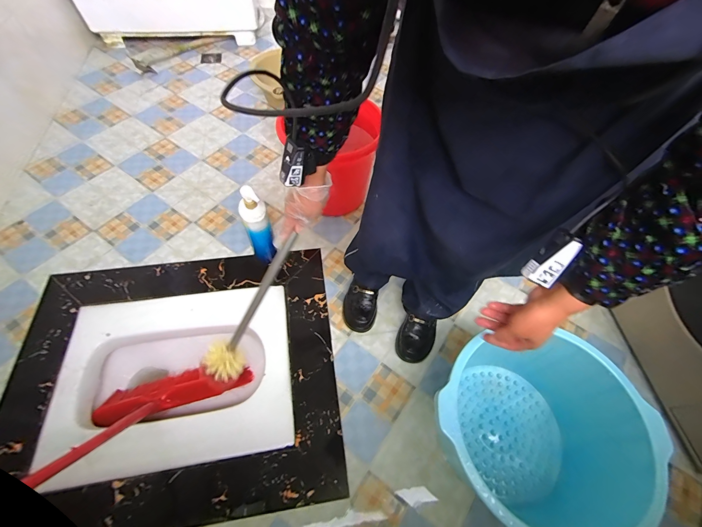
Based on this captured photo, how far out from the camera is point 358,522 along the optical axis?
627 millimetres

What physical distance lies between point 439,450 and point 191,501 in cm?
53.6

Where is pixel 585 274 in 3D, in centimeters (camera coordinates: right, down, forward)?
(26.2, 1.3, 34.5)

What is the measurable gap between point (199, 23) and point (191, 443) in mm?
1762

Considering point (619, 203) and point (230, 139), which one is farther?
point (230, 139)

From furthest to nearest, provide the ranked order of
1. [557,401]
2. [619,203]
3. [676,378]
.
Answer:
1. [676,378]
2. [557,401]
3. [619,203]

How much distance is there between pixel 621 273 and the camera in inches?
12.77

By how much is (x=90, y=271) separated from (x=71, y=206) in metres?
0.281

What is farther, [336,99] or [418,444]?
[418,444]

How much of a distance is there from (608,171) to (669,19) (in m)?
0.272

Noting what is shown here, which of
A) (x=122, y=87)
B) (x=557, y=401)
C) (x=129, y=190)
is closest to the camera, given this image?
(x=557, y=401)

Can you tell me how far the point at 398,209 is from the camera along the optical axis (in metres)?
0.502

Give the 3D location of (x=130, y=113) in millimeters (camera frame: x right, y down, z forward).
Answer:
(-919, -622, 1287)

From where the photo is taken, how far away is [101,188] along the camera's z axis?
41.56 inches

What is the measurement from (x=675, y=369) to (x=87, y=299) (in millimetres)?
1563

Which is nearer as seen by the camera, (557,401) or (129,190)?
(557,401)

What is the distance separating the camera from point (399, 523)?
2.070 ft

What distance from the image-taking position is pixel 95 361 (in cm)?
78.9

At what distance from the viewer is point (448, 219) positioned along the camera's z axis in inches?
20.42

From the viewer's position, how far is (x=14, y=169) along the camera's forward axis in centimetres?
107.4

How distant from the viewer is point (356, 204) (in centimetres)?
105.4

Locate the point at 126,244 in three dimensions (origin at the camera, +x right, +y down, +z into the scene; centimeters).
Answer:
(-68.9, -5.8, 95.0)

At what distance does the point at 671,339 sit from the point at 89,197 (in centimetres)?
179.7
